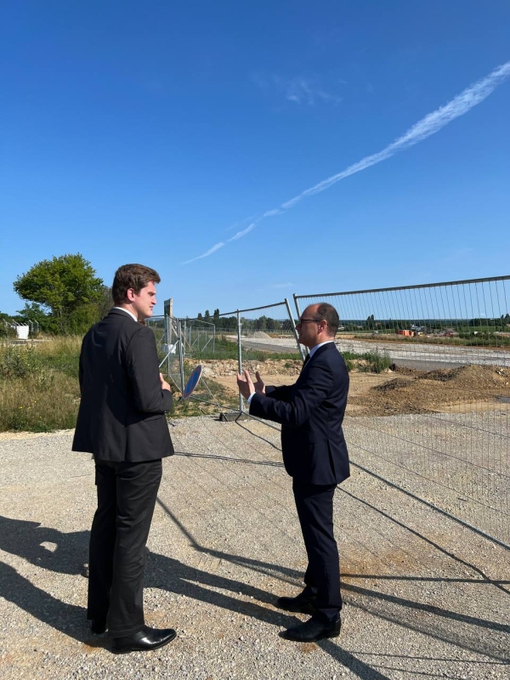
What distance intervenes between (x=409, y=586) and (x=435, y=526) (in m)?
1.28

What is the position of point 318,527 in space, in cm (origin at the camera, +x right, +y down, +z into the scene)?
(38, 113, 309)

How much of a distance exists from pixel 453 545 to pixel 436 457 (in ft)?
8.25

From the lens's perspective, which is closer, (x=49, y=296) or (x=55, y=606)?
(x=55, y=606)

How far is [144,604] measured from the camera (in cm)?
349

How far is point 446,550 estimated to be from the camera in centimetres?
432

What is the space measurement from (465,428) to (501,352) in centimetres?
139

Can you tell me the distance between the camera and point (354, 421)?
6.97 meters

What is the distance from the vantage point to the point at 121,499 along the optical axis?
2932mm

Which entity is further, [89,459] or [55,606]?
[89,459]

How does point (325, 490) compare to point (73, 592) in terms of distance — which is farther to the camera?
point (73, 592)

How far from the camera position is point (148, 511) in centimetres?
302

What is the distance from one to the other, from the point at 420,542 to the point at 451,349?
5.57 ft

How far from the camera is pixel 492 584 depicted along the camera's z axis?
375cm

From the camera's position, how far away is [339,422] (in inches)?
125

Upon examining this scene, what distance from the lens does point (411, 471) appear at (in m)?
6.60

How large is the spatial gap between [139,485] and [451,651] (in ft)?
6.58

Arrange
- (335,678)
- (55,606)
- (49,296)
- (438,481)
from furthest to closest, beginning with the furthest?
(49,296) > (438,481) > (55,606) > (335,678)

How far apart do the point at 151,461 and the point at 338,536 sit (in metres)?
2.35

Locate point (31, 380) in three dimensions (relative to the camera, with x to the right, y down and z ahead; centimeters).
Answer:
(-482, 87, 1108)

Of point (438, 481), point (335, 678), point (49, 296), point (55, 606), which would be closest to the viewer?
point (335, 678)

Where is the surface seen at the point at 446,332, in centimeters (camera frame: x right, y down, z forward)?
(161, -6, 434)

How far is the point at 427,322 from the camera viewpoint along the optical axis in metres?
4.53
